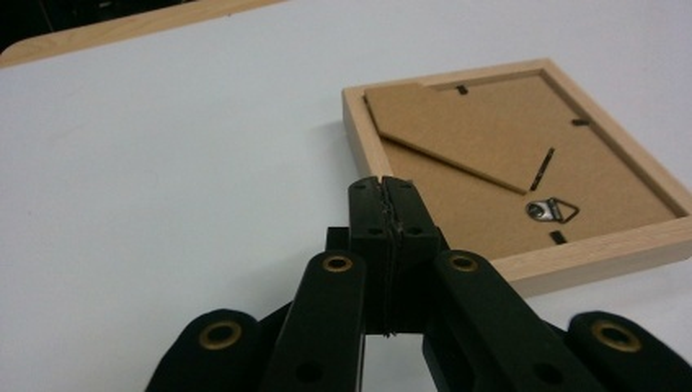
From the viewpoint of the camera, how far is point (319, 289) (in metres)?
0.064

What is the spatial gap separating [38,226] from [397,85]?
0.195 m

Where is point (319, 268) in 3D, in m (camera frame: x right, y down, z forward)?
(-0.005, 0.014, 0.070)

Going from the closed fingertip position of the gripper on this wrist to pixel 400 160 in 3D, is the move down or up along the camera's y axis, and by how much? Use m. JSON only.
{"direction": "up", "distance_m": 0.022}

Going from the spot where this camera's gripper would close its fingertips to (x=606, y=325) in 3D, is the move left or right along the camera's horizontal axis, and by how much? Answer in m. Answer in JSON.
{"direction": "right", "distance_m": 0.032}

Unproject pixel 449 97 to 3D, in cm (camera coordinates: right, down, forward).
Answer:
(5.4, -5.0, 18.0)

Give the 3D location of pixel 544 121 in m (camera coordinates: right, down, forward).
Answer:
(0.099, -0.036, 0.174)

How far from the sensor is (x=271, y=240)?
0.541ft

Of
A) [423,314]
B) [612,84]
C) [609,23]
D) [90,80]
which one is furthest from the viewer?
[609,23]

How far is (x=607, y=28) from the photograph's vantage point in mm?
268

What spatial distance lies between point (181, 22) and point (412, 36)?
0.222 m

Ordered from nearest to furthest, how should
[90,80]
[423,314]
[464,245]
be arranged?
[423,314] < [464,245] < [90,80]

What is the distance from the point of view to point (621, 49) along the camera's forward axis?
0.822 feet

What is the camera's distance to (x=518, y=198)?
144 mm

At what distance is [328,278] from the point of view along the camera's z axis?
0.067 meters

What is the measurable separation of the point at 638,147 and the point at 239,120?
0.209 meters

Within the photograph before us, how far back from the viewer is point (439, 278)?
70 millimetres

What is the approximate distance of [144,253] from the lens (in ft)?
0.533

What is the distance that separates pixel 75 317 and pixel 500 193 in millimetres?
183

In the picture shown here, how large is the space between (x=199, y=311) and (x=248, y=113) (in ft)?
0.412

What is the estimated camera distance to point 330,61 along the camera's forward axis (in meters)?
0.255

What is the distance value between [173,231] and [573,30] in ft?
1.024

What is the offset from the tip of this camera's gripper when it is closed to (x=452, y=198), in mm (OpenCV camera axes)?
(34, -5, 33)

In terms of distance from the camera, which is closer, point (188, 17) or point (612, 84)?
point (612, 84)

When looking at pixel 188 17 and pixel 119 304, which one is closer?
pixel 119 304

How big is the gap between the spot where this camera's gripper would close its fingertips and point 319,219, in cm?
6.3

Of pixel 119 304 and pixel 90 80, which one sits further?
pixel 90 80
